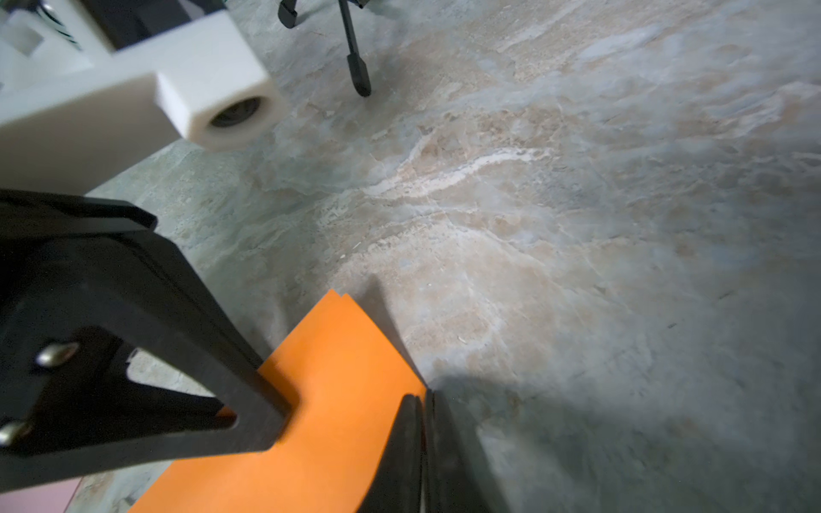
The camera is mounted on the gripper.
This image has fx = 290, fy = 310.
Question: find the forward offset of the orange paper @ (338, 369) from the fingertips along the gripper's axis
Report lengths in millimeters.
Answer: Roughly 18 mm

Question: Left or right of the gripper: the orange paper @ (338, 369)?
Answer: Left

